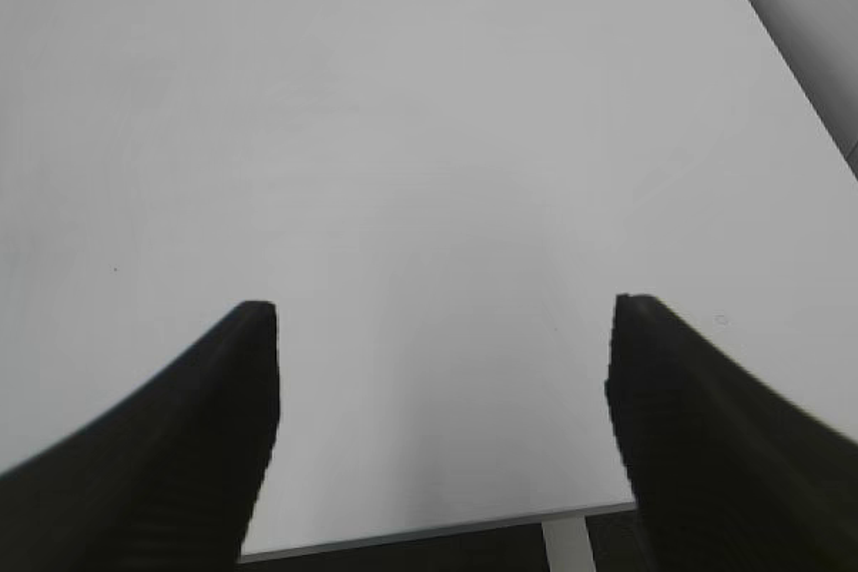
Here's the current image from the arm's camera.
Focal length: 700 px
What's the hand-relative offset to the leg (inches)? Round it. 2 in to the right / 9 in down / 5 in forward
